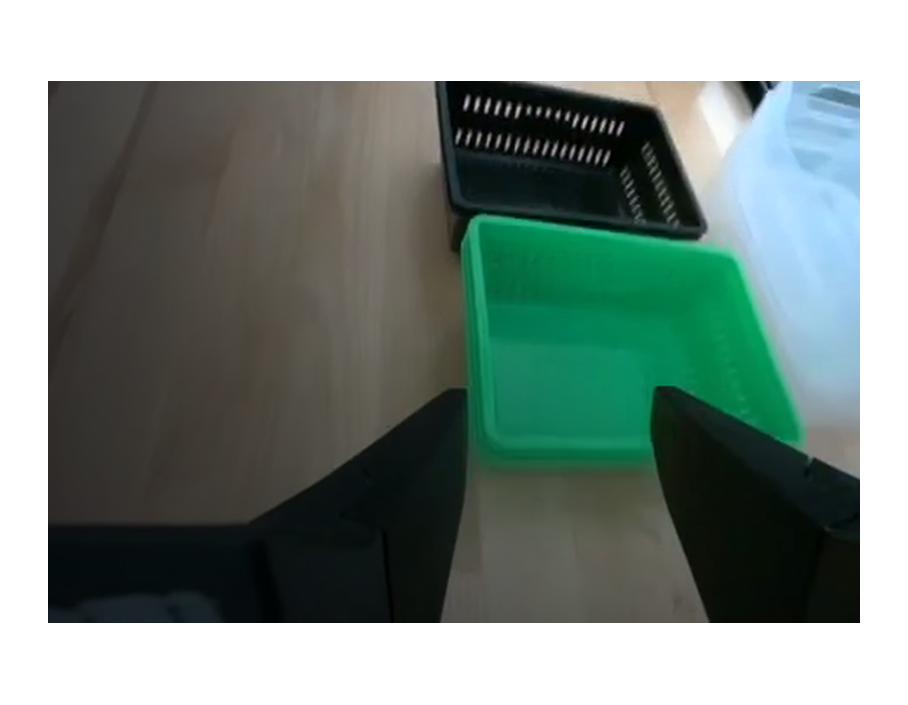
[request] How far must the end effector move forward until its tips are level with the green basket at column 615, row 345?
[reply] 20.9 centimetres more.
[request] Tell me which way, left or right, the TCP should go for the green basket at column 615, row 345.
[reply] My answer: right.
